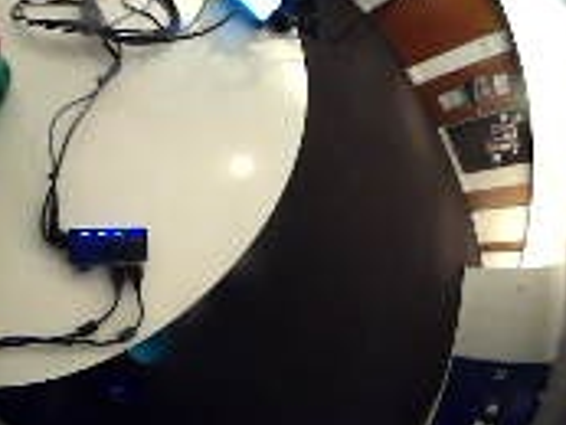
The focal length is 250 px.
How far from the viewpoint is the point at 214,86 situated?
0.338 meters

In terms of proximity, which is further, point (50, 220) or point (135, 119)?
point (135, 119)

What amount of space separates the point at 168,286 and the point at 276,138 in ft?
0.907

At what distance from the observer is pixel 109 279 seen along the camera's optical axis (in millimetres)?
213

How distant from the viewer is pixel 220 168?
325mm

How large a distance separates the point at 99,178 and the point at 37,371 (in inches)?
9.09

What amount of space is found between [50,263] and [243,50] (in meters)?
0.442

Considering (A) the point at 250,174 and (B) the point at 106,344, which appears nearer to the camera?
(B) the point at 106,344

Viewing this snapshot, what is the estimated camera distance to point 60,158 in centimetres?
18.3

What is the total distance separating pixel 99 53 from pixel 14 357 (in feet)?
1.271

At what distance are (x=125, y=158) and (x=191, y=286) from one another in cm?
17.4

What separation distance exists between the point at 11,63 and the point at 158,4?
255 mm

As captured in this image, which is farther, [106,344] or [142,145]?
[142,145]

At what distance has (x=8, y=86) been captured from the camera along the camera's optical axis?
0.140m

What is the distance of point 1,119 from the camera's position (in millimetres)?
142

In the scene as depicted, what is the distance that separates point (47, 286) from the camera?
16.7 cm

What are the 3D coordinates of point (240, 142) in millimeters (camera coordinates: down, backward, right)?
(-104, -351, -59)

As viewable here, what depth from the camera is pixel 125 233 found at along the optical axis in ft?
0.706

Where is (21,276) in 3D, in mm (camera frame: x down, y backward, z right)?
(69, -149, -252)

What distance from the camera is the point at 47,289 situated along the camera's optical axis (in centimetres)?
16.7

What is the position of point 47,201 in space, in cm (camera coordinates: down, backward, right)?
(-1.1, -17.1, -23.0)
